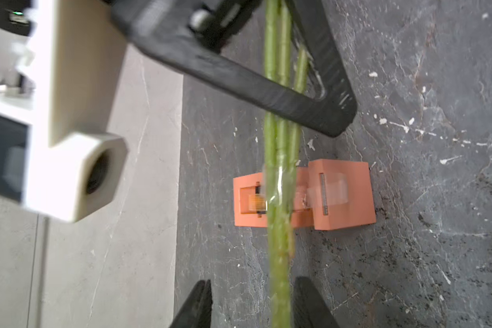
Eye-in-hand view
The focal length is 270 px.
### Quick one: depth of the orange dispenser at (332, 193) in millimeters? No need to be exact. Just the number.
178

### Align with the orange dispenser at (332, 193): left or right?
right

